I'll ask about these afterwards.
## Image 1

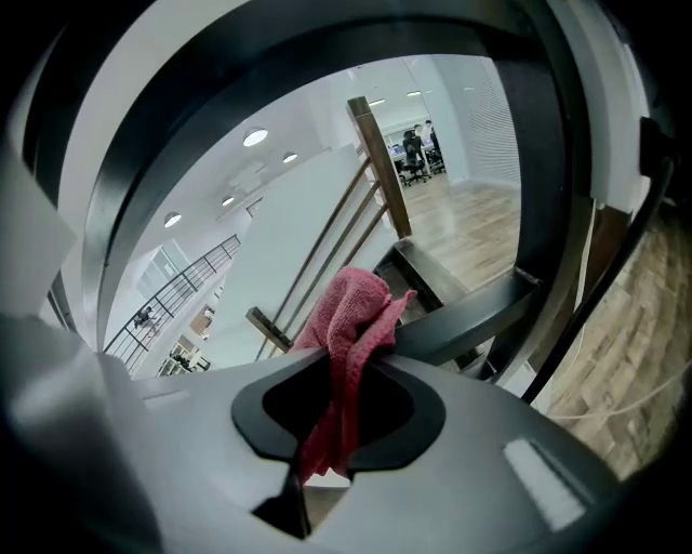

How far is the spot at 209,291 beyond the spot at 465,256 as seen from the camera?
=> Close to 3.32 meters.
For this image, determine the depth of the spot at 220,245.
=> 5.33 meters, roughly.
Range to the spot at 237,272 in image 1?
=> About 1.53 meters.
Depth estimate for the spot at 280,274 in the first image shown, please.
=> Estimated at 1.57 meters.
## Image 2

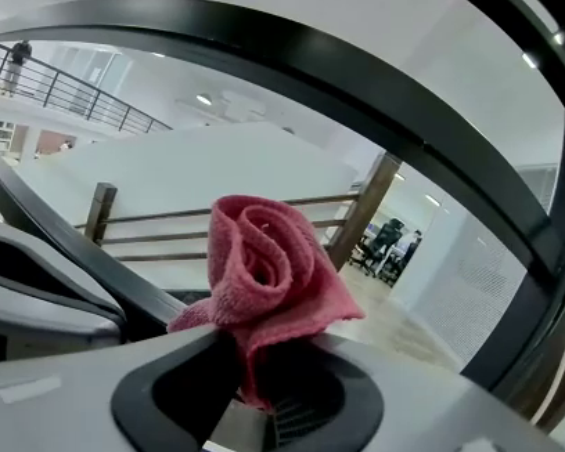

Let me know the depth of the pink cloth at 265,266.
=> 0.09 meters, roughly.
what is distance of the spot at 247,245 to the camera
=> The spot at 247,245 sits about 0.10 meters away.
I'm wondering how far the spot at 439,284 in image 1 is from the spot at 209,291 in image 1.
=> I'd say 5.87 meters.
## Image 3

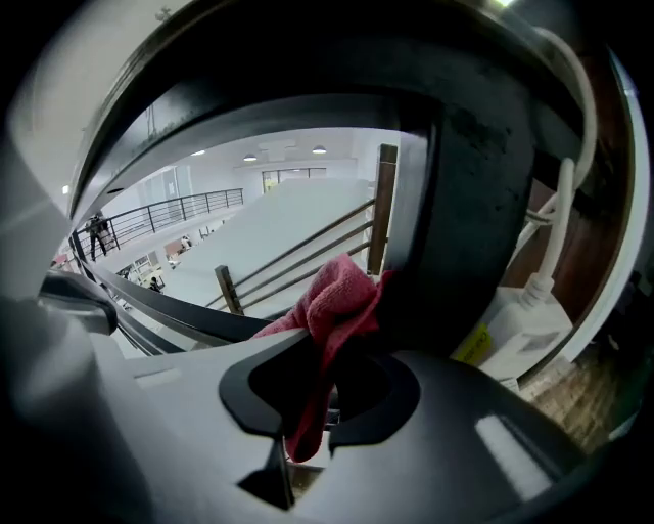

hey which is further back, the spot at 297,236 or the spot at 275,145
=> The spot at 275,145 is deeper.
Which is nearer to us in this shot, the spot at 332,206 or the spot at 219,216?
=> It looks like the spot at 332,206 is nearer.
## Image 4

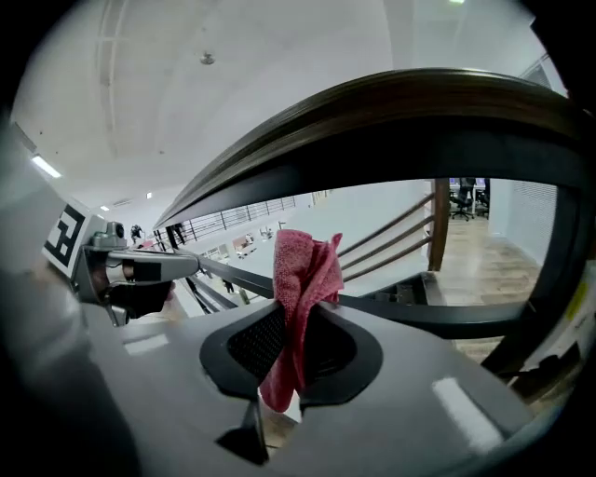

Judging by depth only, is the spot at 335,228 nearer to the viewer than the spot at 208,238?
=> yes
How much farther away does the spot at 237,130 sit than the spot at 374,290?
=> It's 1.93 meters farther away.
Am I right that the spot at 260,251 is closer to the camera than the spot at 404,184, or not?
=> no
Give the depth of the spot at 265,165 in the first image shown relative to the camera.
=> The depth is 4.45 meters.
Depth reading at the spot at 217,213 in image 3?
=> It's about 5.10 meters away.
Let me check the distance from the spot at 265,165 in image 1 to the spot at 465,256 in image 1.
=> Roughly 5.95 meters.
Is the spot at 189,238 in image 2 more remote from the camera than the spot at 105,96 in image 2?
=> no
